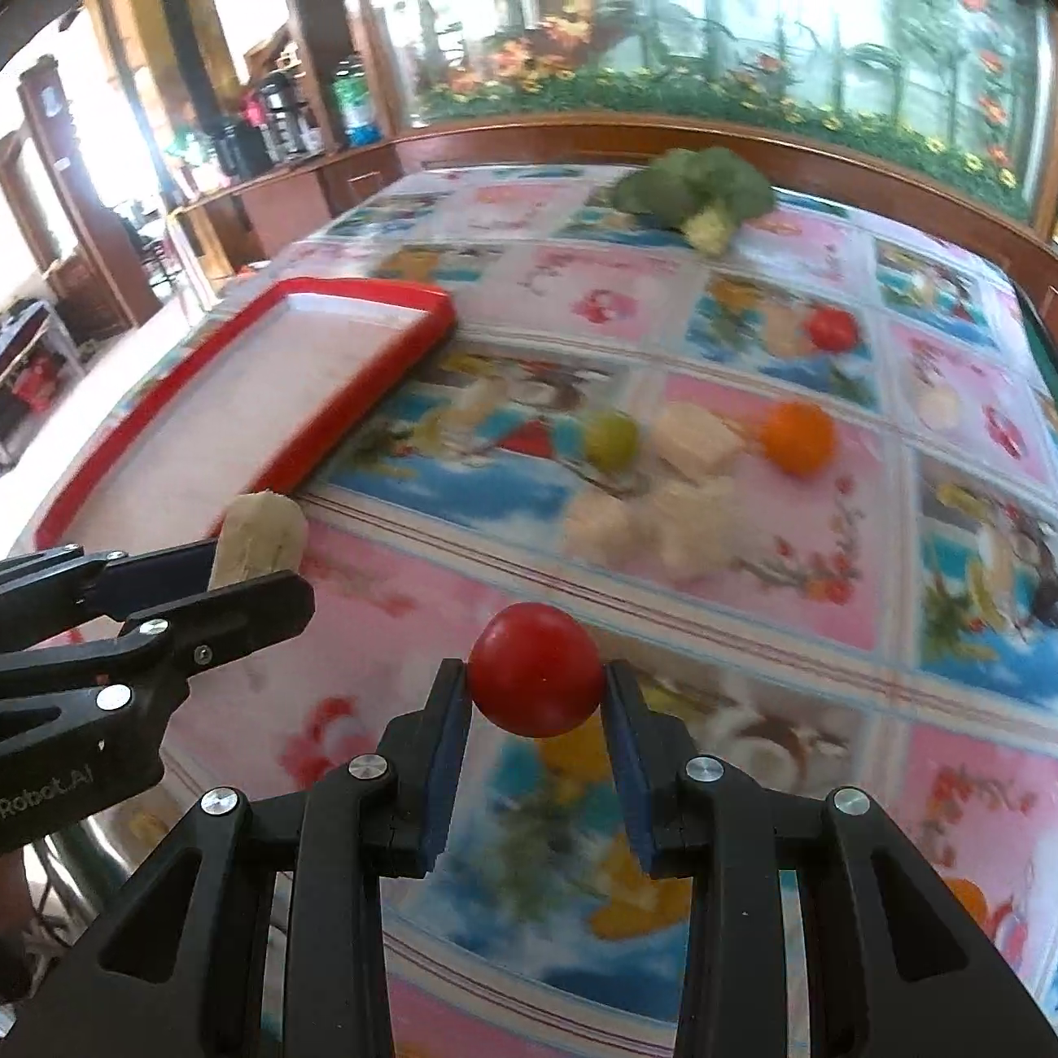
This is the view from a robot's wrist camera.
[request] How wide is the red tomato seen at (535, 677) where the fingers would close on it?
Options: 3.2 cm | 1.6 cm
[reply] 3.2 cm
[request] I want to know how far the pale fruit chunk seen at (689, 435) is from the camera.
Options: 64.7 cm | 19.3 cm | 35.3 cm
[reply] 19.3 cm
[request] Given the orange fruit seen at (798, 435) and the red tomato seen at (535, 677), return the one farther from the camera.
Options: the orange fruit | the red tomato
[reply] the orange fruit
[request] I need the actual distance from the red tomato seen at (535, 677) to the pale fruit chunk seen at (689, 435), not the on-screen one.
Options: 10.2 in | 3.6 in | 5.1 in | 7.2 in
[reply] 5.1 in
